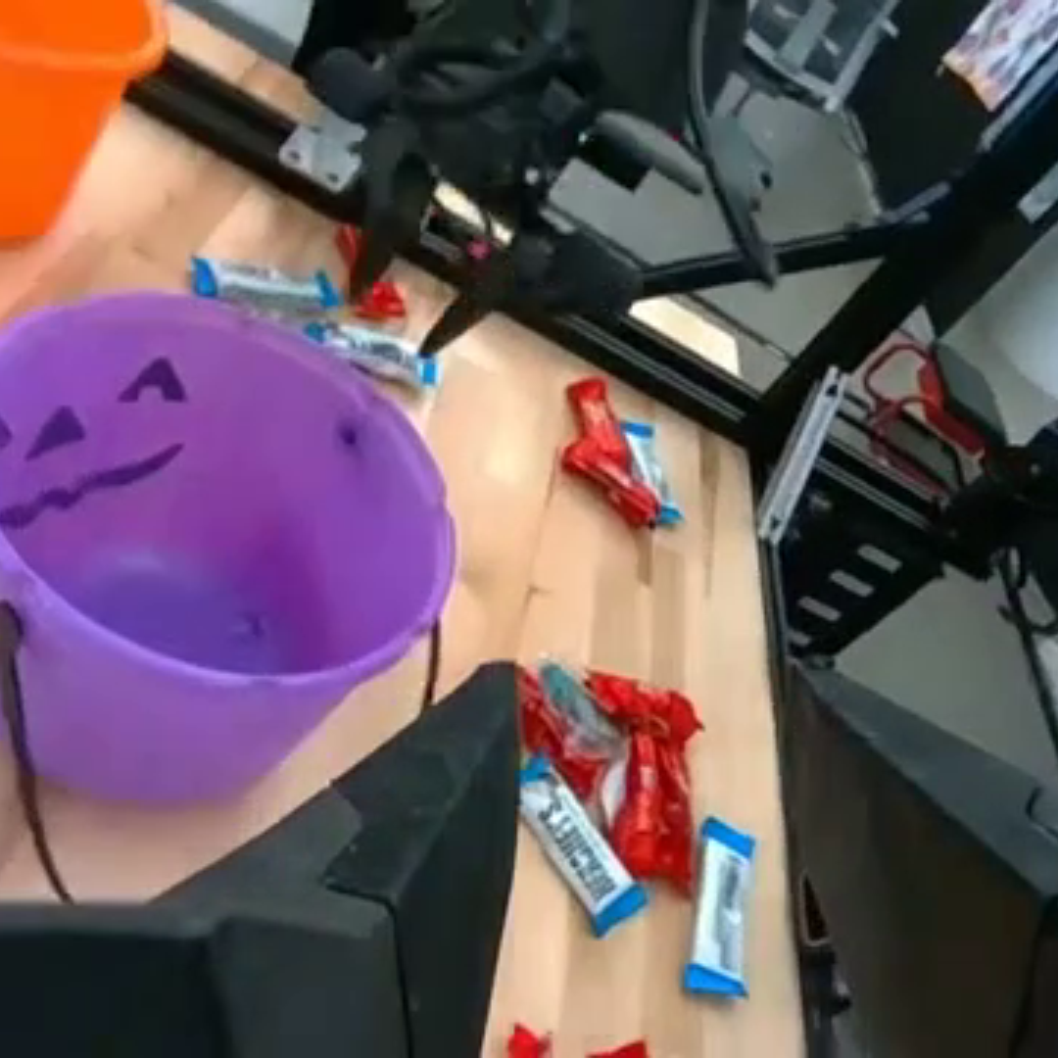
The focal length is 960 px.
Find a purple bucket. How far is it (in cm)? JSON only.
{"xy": [204, 533], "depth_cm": 44.4}
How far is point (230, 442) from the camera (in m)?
0.423
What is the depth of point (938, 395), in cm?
294.1
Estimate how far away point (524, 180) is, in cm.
43.5
